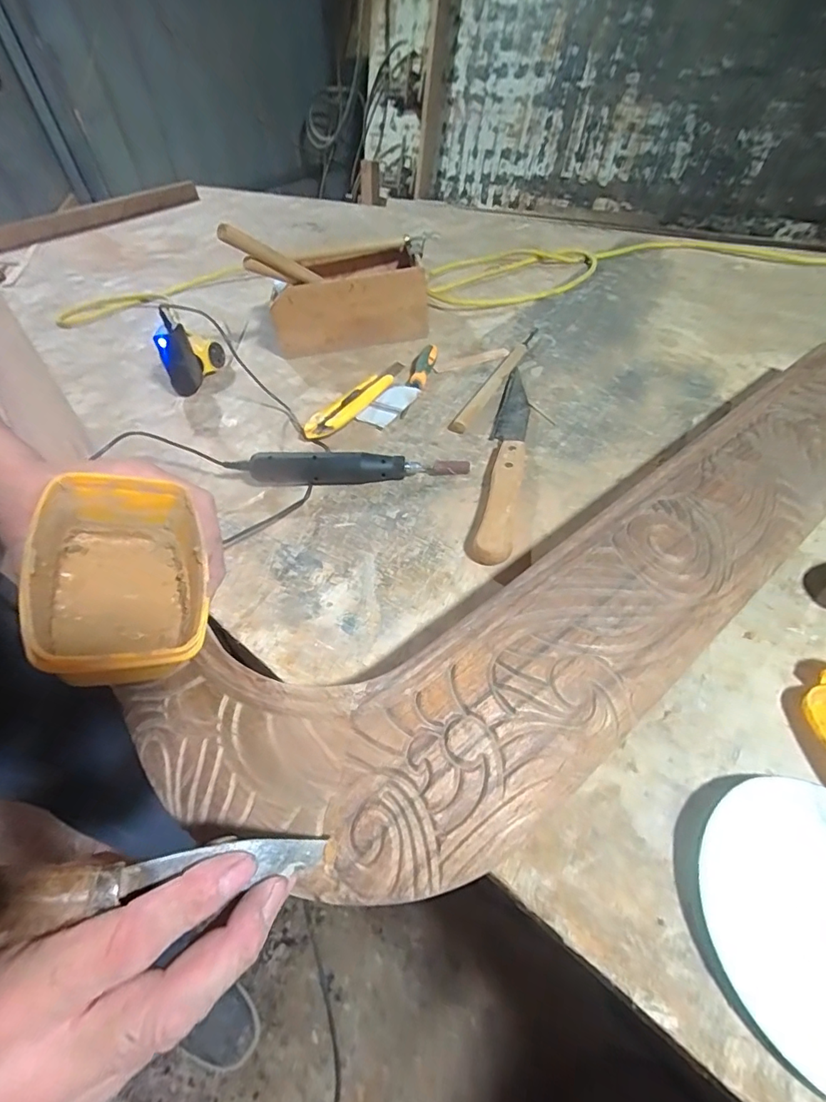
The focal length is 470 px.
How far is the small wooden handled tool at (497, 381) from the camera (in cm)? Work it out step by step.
Edges: (537, 330), (452, 433)
Physical size parallel to the image plane ~ 15.4 cm
Apparent size = sqrt((537 - 452)**2 + (433 - 330)**2) = 134 px
Depth = focal length * physical size / apparent size = 470 * 15.4 / 134 = 54.0 cm
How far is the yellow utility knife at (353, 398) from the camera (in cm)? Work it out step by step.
Edges: (303, 435), (403, 367)
Physical size parallel to the image plane ~ 13.6 cm
Apparent size = sqrt((403 - 303)**2 + (435 - 367)**2) = 121 px
Depth = focal length * physical size / apparent size = 470 * 13.6 / 121 = 52.8 cm
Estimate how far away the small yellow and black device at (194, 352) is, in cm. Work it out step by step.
Edges: (159, 314), (226, 357)
Physical size parallel to the image plane ~ 9.9 cm
Apparent size = sqrt((226 - 159)**2 + (357 - 314)**2) = 80 px
Depth = focal length * physical size / apparent size = 470 * 9.9 / 80 = 58.2 cm
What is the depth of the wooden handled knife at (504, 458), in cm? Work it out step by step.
Edges: (518, 369), (475, 563)
Physical size parallel to the image plane ~ 18.5 cm
Apparent size = sqrt((518 - 475)**2 + (563 - 369)**2) = 199 px
Depth = focal length * physical size / apparent size = 470 * 18.5 / 199 = 43.7 cm
